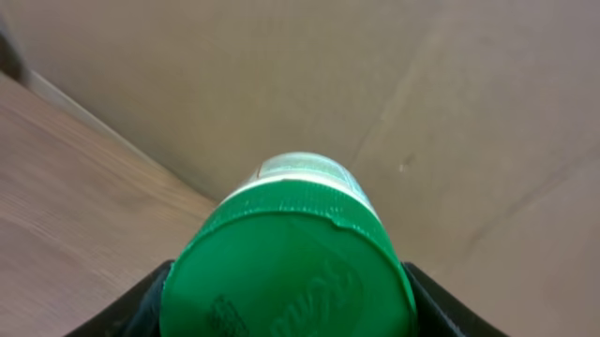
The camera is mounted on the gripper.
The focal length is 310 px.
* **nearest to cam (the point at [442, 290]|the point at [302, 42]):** The point at [442, 290].
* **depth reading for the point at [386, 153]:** 29.2 cm.
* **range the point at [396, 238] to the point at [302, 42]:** 23.6 cm.
